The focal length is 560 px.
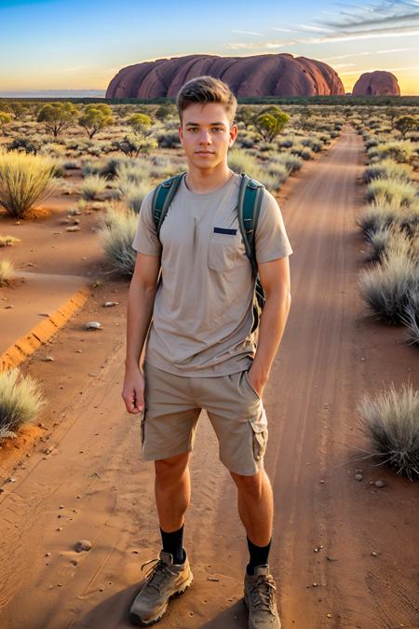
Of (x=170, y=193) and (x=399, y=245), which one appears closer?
(x=170, y=193)

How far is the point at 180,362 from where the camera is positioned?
2.35 metres

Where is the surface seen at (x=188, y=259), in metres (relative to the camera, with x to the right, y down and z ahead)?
(-0.08, -0.22, 2.26)

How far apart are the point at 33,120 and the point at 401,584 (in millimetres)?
47904

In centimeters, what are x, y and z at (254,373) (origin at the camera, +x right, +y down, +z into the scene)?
(19, 24, 233)

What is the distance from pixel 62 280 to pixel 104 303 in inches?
39.8

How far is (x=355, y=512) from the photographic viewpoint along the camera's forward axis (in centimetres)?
359

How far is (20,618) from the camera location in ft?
9.16

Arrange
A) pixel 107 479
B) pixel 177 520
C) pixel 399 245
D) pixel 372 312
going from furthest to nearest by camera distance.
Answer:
pixel 399 245 → pixel 372 312 → pixel 107 479 → pixel 177 520

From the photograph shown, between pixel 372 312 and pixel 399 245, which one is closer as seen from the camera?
pixel 372 312

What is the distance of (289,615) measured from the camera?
2.82m

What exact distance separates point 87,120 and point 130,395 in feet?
113

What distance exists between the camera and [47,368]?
18.6 ft

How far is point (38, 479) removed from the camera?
3936 mm

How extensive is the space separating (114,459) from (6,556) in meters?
1.11

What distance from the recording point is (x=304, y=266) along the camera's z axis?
9.00m

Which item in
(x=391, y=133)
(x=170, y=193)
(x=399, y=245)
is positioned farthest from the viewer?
(x=391, y=133)

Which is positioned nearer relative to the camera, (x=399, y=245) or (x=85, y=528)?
(x=85, y=528)

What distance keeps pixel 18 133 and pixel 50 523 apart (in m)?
34.1

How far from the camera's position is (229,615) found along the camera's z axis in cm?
278

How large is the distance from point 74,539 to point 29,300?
4.52 metres

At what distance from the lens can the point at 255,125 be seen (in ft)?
116

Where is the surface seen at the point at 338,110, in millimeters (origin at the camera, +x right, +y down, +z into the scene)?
(17234, -27251, 75250)
